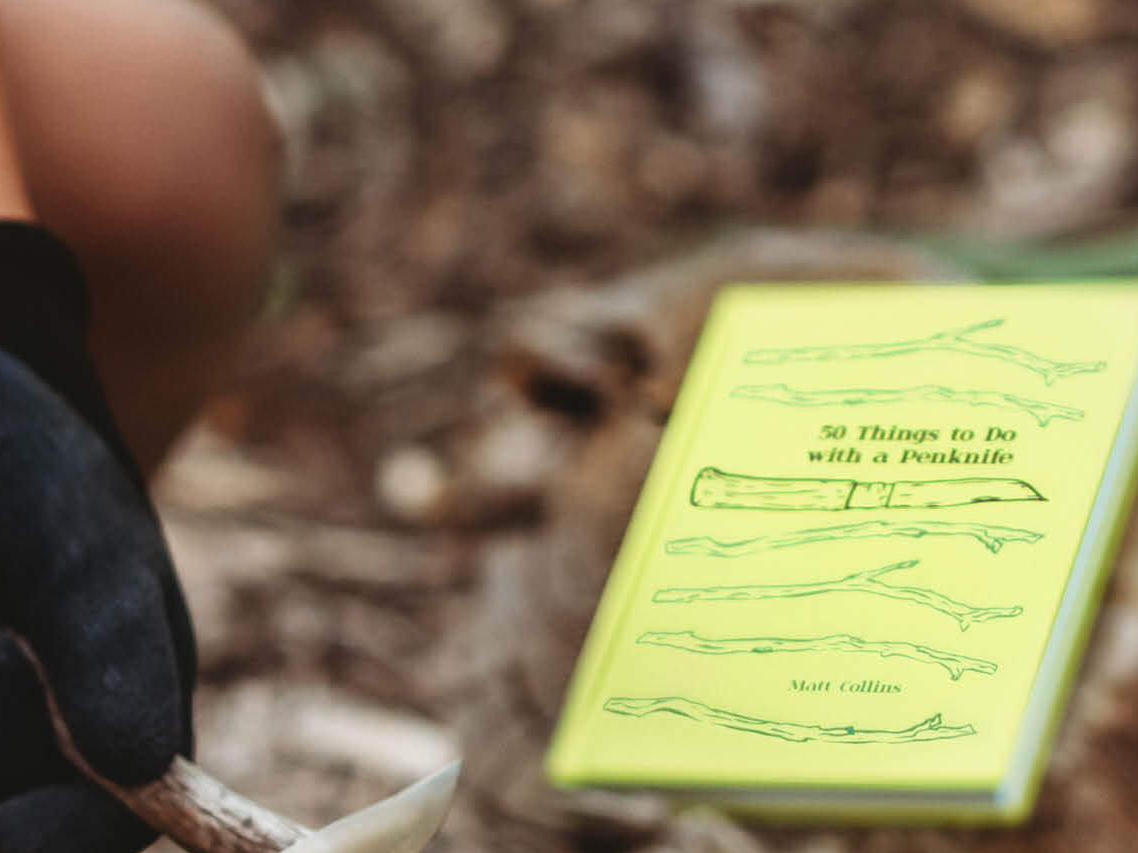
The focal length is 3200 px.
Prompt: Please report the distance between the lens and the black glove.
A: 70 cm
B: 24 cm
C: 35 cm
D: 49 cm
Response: A

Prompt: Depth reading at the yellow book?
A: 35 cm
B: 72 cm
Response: B

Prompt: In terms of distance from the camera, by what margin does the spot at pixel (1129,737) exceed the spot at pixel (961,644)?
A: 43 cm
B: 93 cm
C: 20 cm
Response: C

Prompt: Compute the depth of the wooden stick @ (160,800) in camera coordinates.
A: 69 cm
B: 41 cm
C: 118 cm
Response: A

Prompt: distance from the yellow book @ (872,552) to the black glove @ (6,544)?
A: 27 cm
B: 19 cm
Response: B

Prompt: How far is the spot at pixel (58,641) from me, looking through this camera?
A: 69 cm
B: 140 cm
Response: A

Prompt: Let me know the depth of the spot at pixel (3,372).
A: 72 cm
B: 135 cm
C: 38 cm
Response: A

